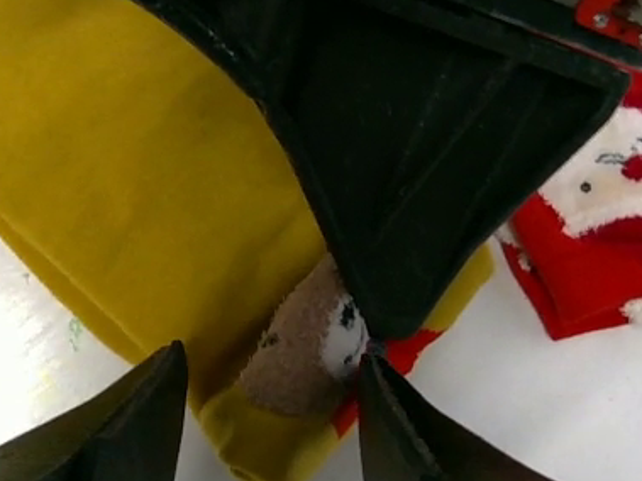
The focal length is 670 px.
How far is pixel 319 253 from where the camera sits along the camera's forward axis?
0.17 m

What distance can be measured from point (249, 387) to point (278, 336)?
1.3 centimetres

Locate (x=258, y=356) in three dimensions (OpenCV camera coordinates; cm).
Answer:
(-1.5, 2.7, 15.2)

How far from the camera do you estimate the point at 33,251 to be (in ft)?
0.53

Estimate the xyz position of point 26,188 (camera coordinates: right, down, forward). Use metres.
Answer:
(-0.073, -0.013, 0.163)

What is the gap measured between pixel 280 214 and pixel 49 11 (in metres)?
0.08

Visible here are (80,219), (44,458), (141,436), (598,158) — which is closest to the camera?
(44,458)

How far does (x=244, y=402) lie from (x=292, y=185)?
0.06 m

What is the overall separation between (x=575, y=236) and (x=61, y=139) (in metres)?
0.14

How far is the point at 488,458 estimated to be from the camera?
0.284 feet

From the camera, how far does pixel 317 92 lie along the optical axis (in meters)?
0.11

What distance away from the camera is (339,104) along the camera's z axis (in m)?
0.11

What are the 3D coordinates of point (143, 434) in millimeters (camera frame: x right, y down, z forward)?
(-30, 32, 107)

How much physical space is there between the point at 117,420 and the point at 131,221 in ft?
0.26

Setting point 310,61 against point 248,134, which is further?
point 248,134

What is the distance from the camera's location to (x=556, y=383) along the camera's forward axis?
0.20m

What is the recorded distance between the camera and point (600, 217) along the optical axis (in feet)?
0.66

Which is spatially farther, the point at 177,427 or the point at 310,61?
the point at 177,427

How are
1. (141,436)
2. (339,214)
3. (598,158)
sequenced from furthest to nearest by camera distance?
(598,158) > (339,214) > (141,436)

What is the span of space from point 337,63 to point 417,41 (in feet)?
0.04

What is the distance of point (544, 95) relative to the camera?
0.397 feet

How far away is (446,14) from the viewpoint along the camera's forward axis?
0.332 ft

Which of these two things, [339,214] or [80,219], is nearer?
[339,214]
